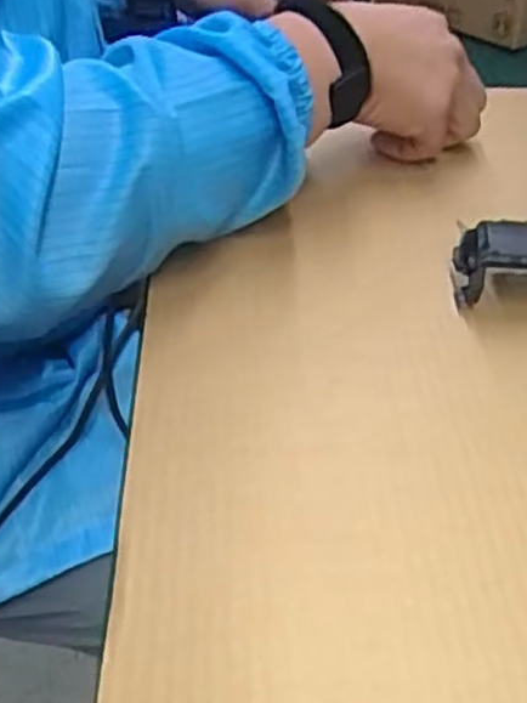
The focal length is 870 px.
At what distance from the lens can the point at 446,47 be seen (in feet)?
1.770

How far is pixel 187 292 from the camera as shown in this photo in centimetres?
45.9

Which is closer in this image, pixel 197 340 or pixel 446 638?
pixel 446 638

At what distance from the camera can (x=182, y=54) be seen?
0.433 metres

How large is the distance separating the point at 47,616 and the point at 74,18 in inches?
14.89

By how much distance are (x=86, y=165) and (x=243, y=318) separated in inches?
4.15

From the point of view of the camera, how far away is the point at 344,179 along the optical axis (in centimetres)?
55.3

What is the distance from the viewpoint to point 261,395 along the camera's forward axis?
1.269 feet

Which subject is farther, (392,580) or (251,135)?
(251,135)

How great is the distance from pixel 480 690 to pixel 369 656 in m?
0.038

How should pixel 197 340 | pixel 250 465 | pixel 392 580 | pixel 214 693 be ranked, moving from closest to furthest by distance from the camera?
pixel 214 693
pixel 392 580
pixel 250 465
pixel 197 340

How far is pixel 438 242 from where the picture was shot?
0.488 metres

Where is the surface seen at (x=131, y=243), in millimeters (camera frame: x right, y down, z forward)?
(-58, -48, 395)

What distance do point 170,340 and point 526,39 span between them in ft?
1.640

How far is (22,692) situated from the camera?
103.2 cm

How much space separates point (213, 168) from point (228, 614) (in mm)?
216

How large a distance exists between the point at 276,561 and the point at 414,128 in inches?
12.38

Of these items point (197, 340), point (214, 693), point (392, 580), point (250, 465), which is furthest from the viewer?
point (197, 340)

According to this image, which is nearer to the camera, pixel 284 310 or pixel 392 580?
pixel 392 580

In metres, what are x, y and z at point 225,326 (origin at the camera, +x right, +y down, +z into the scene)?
(-0.019, -0.012, 0.433)

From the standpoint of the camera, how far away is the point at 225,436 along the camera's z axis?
0.365 m

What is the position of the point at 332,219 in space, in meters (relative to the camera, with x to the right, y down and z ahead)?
(0.040, -0.076, 0.505)

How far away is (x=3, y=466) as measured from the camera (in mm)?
536
